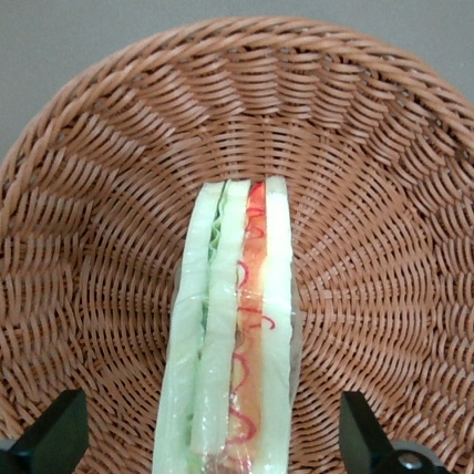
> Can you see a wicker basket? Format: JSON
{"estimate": true}
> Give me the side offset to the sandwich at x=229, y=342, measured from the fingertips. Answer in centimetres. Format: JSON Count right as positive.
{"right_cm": 0.5}
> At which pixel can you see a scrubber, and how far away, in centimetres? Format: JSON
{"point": null, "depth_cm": null}
